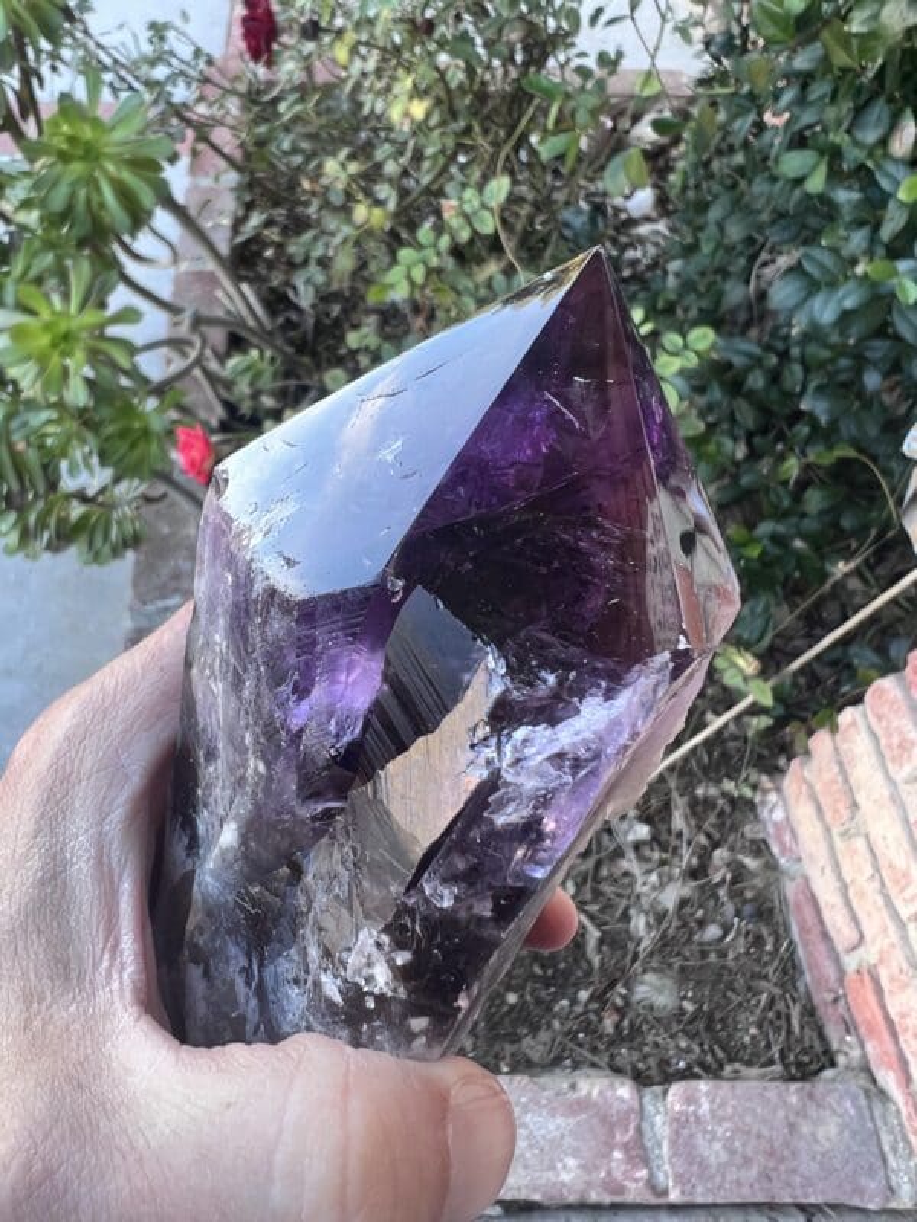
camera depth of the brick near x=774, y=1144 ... 134.5 cm
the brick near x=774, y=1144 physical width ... 10.5 cm
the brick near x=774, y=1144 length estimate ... 19.0 cm
